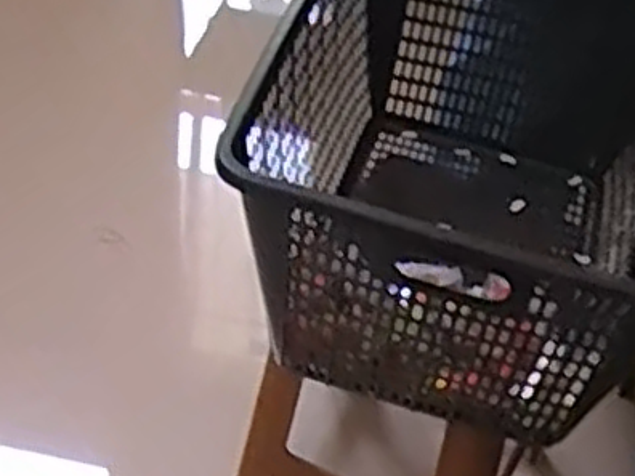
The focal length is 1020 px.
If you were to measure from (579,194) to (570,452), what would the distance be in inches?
17.58

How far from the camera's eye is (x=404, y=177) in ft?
4.517

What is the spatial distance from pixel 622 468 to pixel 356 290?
80.2cm

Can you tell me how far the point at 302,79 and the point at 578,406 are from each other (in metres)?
0.429

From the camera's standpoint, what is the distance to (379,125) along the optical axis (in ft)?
4.578

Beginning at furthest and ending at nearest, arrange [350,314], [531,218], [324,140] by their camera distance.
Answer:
1. [531,218]
2. [324,140]
3. [350,314]

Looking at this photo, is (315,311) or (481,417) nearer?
(315,311)

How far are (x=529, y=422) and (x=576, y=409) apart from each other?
2.02 inches

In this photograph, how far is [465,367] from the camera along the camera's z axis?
3.132ft

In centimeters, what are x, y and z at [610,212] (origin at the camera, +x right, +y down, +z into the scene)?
(36.7, -3.2, 127.3)

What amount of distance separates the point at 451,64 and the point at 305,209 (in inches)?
23.48

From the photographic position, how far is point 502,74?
4.618 feet

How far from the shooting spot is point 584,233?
128.8cm

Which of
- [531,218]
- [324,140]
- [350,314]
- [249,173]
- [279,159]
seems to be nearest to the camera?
[249,173]

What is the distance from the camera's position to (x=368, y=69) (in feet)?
4.389

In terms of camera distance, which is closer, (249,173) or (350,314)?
(249,173)

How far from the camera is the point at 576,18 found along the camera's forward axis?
53.76 inches

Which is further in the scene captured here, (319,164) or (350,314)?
(319,164)

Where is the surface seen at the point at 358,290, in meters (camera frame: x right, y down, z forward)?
(0.037, 0.047, 0.913)

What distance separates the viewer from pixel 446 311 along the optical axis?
2.911 ft

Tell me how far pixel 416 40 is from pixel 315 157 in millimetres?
276

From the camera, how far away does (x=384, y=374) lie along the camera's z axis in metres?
1.003

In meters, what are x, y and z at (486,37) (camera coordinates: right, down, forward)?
(0.228, -0.269, 1.369)
